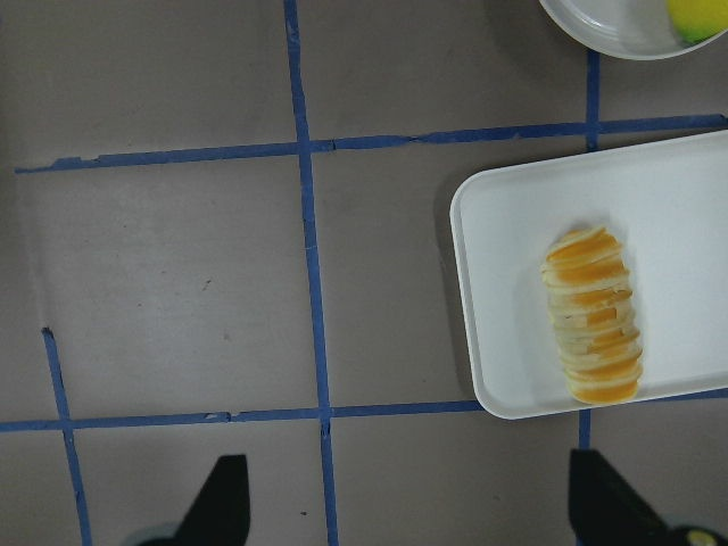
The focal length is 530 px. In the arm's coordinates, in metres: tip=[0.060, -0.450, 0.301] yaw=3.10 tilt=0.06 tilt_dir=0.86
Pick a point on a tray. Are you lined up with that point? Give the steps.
Tray: at (512, 330)
Going straight down, the gripper lands at: (394, 290)
Error right in the picture ≈ 0.104 m
Error up in the picture ≈ -0.039 m
Picture right, in the arm's axes = (cos(yaw), sin(yaw)) = (cos(3.10), sin(3.10)) = (-0.999, 0.042)
Picture up, in the arm's axes = (-sin(yaw), cos(yaw)) = (-0.042, -0.999)
Move = error right * picture right + error up * picture up = 0.104 * (-0.999, 0.042) + (-0.039) * (-0.042, -0.999) = (-0.102, 0.043) m
Target = tip + move = (0.060, -0.450) + (-0.102, 0.043) = (-0.042, -0.407) m
Length of the move = sqrt((-0.102)^2 + 0.043^2) = 0.111 m
Lined up (within 0.02 m)? 0.111 >= 0.02, so no
